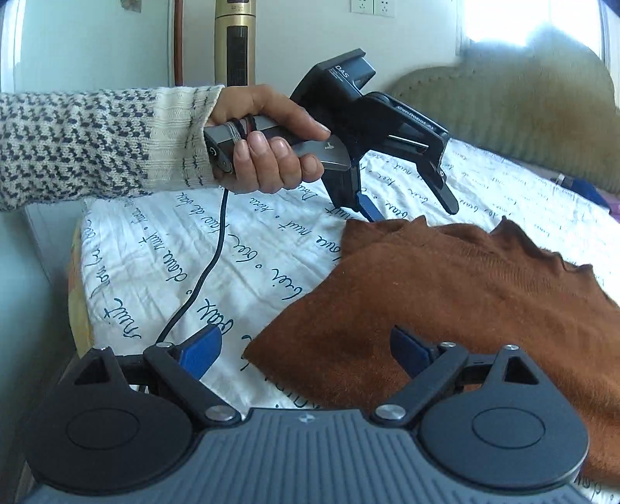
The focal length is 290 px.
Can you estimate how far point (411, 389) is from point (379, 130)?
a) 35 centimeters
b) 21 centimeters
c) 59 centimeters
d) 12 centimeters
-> b
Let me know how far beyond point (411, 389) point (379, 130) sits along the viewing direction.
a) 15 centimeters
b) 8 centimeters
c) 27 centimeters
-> a
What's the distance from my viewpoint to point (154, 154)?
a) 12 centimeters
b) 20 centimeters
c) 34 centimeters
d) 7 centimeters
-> b
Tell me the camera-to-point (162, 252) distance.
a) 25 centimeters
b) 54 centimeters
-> a
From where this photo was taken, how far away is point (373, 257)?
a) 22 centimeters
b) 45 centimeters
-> a
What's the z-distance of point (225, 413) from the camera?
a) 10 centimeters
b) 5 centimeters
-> b
